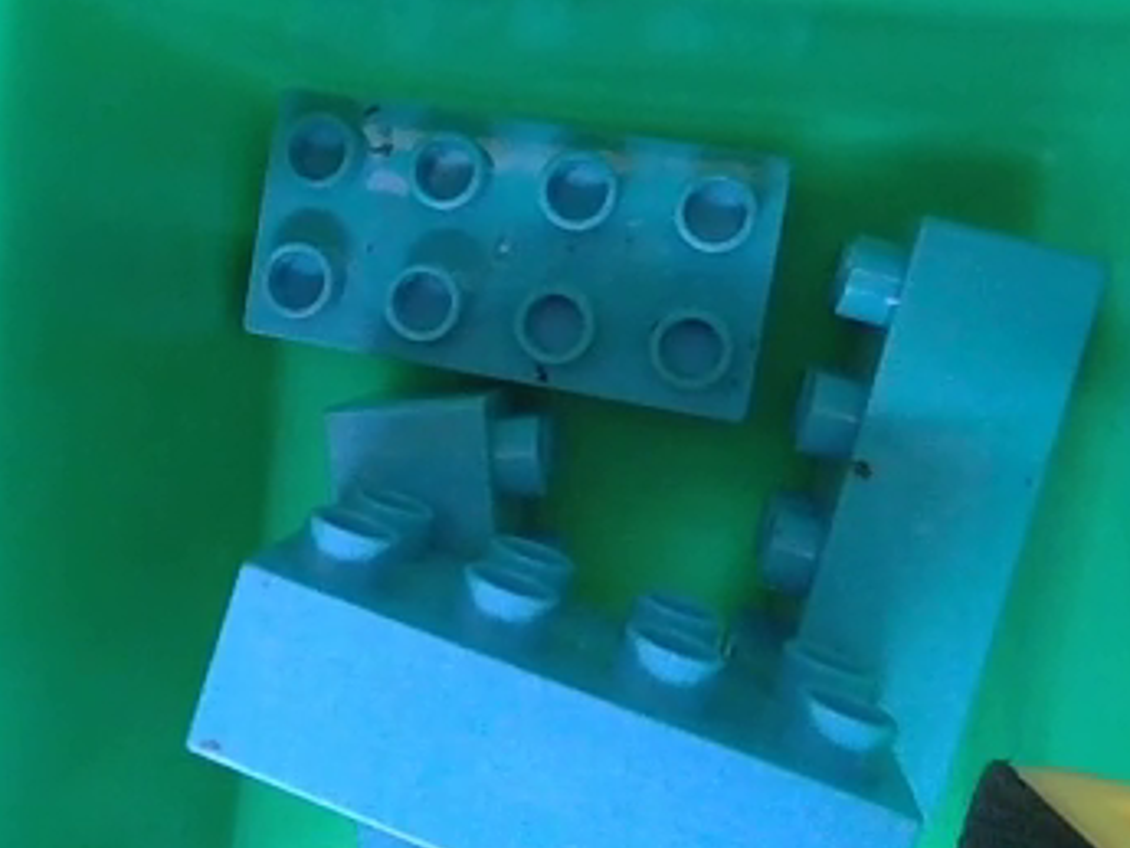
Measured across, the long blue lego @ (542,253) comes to 3.1cm.
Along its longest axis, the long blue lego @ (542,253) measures 6.2cm.
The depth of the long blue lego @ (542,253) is 15.4cm.
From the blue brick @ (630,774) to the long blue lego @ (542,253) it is 6.5cm.
